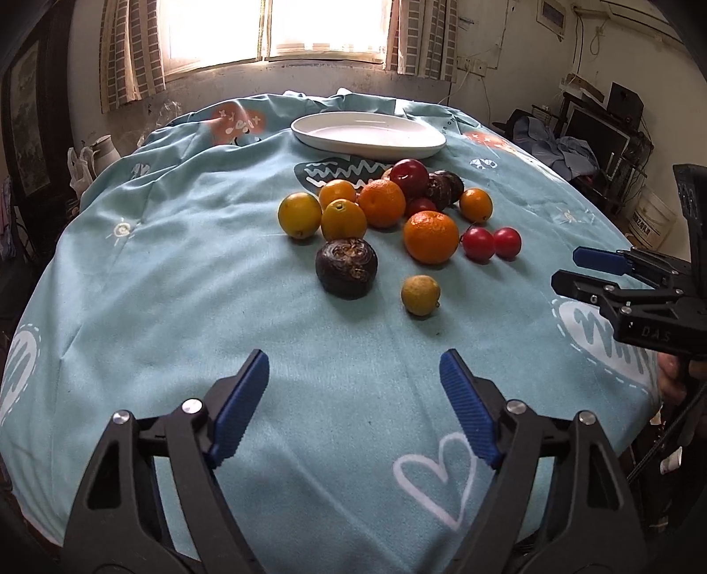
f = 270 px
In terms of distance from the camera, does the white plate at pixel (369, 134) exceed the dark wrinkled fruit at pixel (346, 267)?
yep

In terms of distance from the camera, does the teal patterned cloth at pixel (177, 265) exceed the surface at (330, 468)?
yep

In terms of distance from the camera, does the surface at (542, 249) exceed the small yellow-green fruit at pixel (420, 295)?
yep

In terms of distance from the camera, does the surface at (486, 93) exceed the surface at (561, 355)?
yep

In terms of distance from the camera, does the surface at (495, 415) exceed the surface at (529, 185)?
nope

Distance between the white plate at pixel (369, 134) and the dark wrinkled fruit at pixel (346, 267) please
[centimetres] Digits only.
37.6

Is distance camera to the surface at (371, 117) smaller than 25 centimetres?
nope

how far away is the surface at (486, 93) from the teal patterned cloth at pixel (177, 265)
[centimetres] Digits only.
159.9

